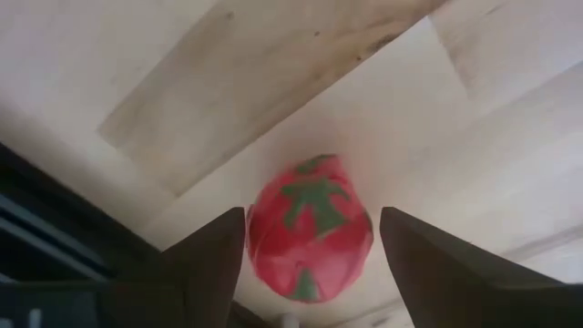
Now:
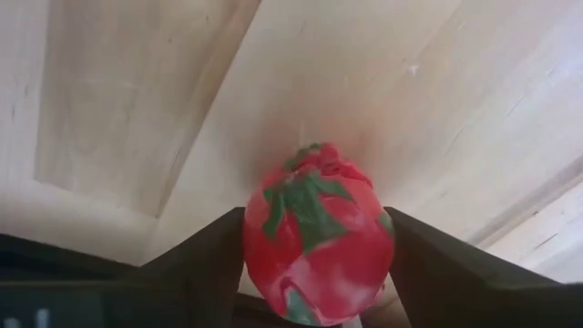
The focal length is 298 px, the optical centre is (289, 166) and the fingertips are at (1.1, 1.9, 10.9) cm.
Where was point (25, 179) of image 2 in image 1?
[87, 128]
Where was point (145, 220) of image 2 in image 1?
[165, 195]
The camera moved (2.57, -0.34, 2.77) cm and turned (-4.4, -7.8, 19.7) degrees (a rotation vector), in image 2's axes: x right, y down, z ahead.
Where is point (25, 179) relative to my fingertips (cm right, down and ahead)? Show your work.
Match in image 1: (87, 128)
Lens distortion: small
Corrected for the turn = (87, 128) rotated by (4.4, 7.8, -19.7) degrees = (136, 168)
Disparity in x = 136 − 25 = 111 px
Pixels from centre = 136 − 289 = -153 px
Depth = (focal length × move right − pixels from centre × move ahead) ÷ disparity = (298 × 2.57 − (-153) × 2.77) ÷ 111 = (765.86 − (-423.81)) ÷ 111 = 1189.67 ÷ 111 = 10.7 cm
Right of the camera = (x − centre x) × depth ÷ focal length = (25 − 289) × 10.7 ÷ 298 = -9.5 cm
Down from the camera = (y − centre y) × depth ÷ focal length = (179 − 166) × 10.7 ÷ 298 = 0.5 cm
From the fingertips = (right, down, depth) − fingertips = (-9.5, 0.5, 10.7) − (1.1, 1.9, 10.9) = (-10.6, -1.4, -0.2) cm
Between the fingers? no
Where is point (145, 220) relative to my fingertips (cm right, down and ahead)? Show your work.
Match in image 1: (165, 195)
Lens distortion: small
Corrected for the turn = (165, 195) rotated by (4.4, 7.8, -19.7) degrees = (223, 203)
Disparity in x = 223 − 145 = 78 px
Pixels from centre = 223 − 289 = -66 px
Depth = (focal length × move right − pixels from centre × move ahead) ÷ disparity = (298 × 2.57 − (-66) × 2.77) ÷ 78 = (765.86 − (-182.82)) ÷ 78 = 948.68 ÷ 78 = 12.2 cm
Right of the camera = (x − centre x) × depth ÷ focal length = (145 − 289) × 12.2 ÷ 298 = -5.9 cm
Down from the camera = (y − centre y) × depth ÷ focal length = (220 − 166) × 12.2 ÷ 298 = 2.2 cm
From the fingertips = (right, down, depth) − fingertips = (-5.9, 2.2, 12.2) − (1.1, 1.9, 10.9) = (-7.0, 0.3, 1.3) cm
Between the fingers? no
